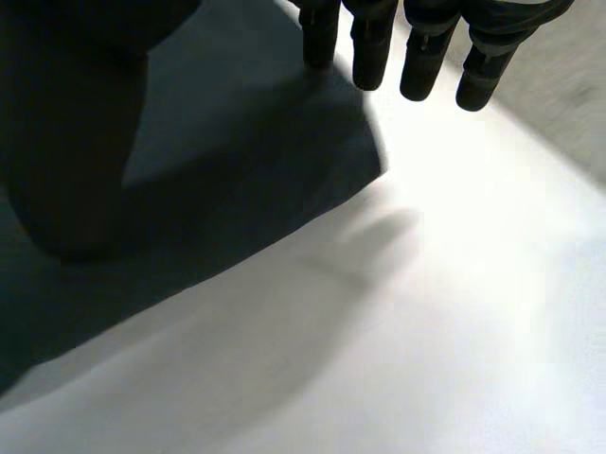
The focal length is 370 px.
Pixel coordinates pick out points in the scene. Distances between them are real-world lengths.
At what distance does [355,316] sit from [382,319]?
0.015m

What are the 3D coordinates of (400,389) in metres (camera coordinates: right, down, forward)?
(0.042, 0.070, 0.156)

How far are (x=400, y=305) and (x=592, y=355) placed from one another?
14.3cm

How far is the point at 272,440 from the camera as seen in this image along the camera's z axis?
0.123m

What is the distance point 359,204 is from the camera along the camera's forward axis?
22.9cm

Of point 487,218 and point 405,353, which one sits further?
point 487,218

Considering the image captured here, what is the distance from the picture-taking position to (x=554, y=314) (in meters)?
0.241

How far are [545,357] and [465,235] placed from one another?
0.286ft

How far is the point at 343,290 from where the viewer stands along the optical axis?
17.8 centimetres

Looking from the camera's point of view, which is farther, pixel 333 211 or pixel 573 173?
pixel 573 173

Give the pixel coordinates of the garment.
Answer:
(237,170)

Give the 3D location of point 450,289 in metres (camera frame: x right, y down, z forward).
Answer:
(0.086, 0.038, 0.212)

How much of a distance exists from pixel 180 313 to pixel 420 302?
122 millimetres

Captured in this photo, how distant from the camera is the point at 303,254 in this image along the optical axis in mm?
183

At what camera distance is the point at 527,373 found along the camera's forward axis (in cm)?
19.5

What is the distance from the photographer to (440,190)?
286mm

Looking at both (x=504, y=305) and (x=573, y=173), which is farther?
(x=573, y=173)

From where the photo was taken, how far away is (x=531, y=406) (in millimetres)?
181
